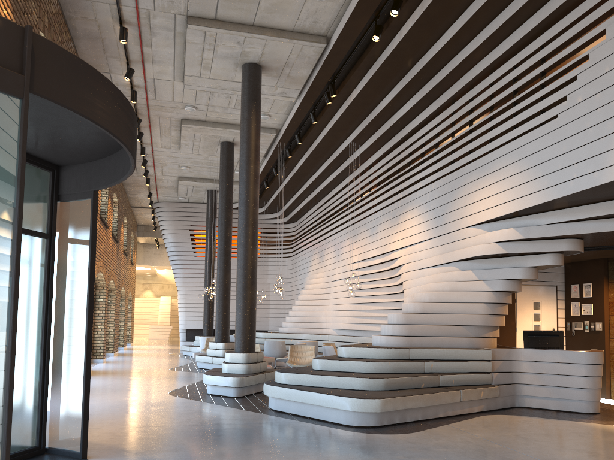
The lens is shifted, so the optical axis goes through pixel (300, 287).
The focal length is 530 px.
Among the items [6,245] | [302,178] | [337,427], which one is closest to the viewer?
[6,245]

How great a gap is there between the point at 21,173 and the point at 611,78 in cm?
610

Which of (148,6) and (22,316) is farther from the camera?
(148,6)

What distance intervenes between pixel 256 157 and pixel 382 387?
4.92 meters

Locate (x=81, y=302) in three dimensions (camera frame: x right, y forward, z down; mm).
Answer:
(-2032, 4906, 140)

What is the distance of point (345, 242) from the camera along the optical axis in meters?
14.9

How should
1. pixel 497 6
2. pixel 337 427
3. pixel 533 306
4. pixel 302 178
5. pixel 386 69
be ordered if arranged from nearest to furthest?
pixel 337 427 → pixel 497 6 → pixel 386 69 → pixel 533 306 → pixel 302 178

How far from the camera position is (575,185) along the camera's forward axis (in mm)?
6363

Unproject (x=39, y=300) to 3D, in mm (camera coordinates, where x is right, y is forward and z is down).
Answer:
(-2416, 4882, 128)

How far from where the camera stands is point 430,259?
984 cm

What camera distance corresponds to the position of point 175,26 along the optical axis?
879 cm

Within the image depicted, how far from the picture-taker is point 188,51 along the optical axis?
9345 mm

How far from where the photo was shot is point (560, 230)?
729 centimetres

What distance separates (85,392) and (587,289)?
900cm

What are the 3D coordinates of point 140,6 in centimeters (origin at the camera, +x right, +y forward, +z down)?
(-251, 824, -438)

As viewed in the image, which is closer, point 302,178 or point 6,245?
point 6,245

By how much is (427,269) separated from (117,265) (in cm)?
1213

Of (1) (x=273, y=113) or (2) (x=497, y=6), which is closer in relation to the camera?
(2) (x=497, y=6)

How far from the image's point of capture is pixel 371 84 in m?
9.96

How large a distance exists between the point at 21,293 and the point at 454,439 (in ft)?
15.2

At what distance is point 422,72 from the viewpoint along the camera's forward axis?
9090 millimetres

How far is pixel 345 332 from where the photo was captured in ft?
49.4

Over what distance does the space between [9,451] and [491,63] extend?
810 centimetres
